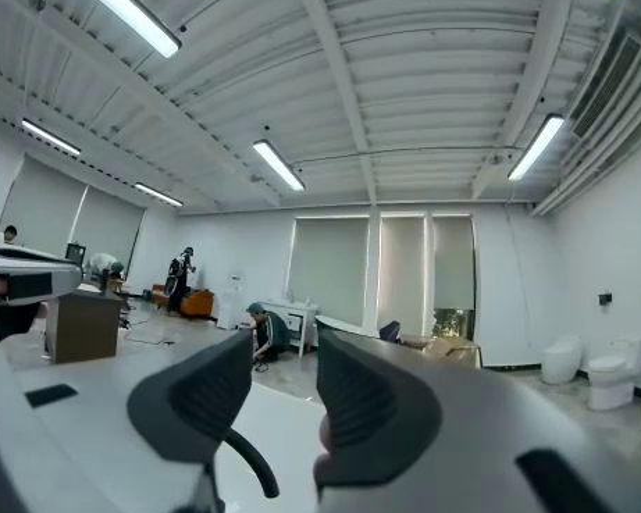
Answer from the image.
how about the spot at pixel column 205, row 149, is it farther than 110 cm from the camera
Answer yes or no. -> Yes.
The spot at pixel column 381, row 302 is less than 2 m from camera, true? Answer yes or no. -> No.
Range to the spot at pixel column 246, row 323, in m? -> 4.280 m.
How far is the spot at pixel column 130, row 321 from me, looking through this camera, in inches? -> I'd say 111.6 in.
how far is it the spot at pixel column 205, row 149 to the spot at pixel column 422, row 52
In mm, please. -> Straight line: 2729 mm.
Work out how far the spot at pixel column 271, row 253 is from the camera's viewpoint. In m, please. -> I'd estimate 4.565 m.
